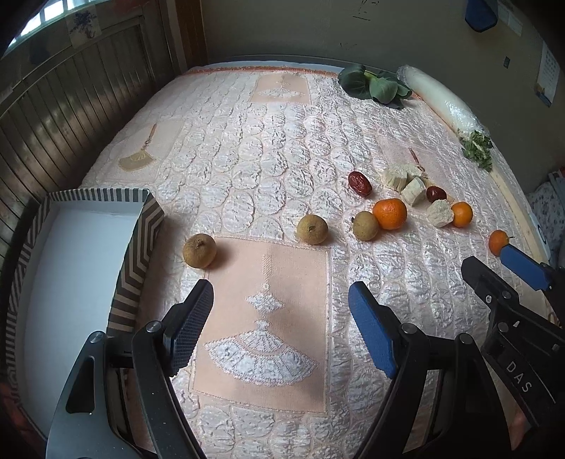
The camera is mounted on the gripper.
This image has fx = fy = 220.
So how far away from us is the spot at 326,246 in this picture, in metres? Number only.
0.180
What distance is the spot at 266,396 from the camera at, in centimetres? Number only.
12.0
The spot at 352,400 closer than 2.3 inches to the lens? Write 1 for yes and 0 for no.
0
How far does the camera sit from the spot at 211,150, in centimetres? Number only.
24.2
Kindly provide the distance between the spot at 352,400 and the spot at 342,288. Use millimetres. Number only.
91
